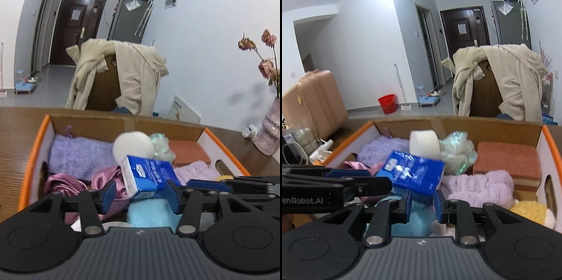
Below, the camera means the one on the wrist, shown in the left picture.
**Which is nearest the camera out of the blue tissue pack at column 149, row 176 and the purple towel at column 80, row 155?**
It looks like the blue tissue pack is nearer.

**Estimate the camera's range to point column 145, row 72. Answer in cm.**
The depth is 87.2 centimetres.

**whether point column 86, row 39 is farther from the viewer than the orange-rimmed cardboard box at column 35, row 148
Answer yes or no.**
Yes.

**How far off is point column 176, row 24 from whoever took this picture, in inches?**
It's about 55.1 inches away.

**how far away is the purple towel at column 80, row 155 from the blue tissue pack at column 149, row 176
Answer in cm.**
The distance is about 10.6 centimetres.

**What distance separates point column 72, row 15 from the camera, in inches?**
Roughly 115.3 inches.

